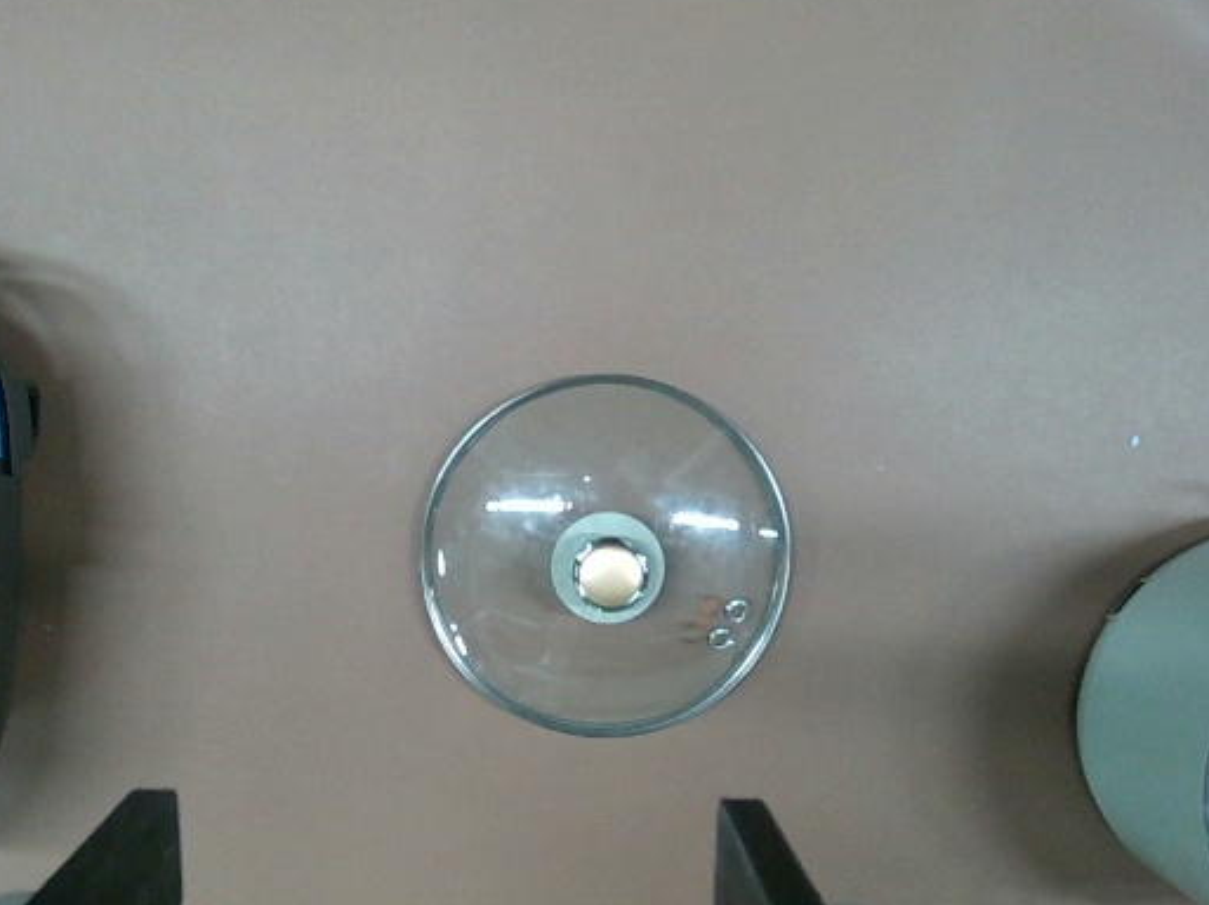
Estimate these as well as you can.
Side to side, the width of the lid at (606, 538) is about 24.0 centimeters.
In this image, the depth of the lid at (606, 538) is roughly 55.1 centimeters.
